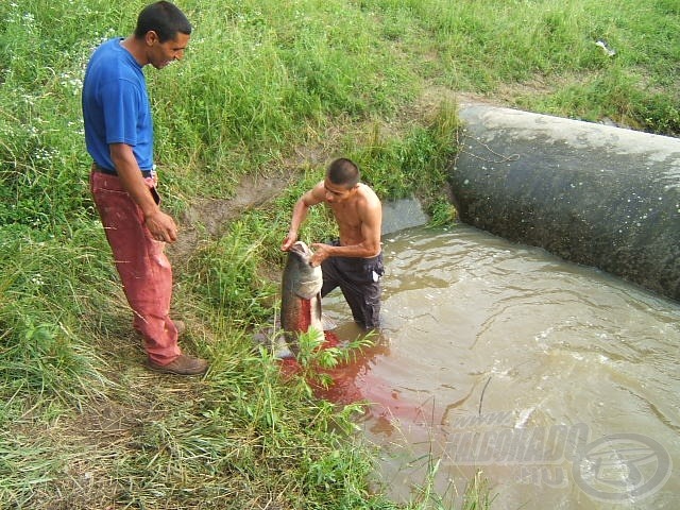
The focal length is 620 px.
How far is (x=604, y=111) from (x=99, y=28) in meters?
6.22

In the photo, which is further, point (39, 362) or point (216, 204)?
point (216, 204)

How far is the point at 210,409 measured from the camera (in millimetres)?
3486

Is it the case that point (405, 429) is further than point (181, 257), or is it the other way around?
point (181, 257)

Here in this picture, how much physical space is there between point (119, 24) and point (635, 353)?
5.62 metres

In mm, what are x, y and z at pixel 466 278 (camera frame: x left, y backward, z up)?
(-1161, -5656, -219)

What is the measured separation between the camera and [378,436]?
3.86 meters

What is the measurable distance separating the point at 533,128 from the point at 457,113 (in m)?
0.88

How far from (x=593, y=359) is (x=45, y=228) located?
4.08 metres

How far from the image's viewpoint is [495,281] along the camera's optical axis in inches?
222

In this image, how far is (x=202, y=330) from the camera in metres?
4.16

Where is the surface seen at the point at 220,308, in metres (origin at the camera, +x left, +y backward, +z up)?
(0.87, -4.49, -0.39)

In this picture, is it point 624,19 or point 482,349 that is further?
point 624,19

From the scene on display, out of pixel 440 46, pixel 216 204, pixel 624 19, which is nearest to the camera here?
pixel 216 204

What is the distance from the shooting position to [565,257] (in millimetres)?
5977

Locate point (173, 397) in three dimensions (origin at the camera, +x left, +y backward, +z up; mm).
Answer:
(951, -3537, -817)

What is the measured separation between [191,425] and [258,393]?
427 millimetres

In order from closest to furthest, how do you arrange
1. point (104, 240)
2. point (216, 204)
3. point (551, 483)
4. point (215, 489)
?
point (215, 489) < point (551, 483) < point (104, 240) < point (216, 204)

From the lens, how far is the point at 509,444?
3.83 metres

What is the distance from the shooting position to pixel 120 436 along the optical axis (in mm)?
3230

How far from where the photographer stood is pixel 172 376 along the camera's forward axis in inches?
147

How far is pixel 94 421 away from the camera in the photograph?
3.28m

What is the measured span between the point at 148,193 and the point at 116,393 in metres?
1.18
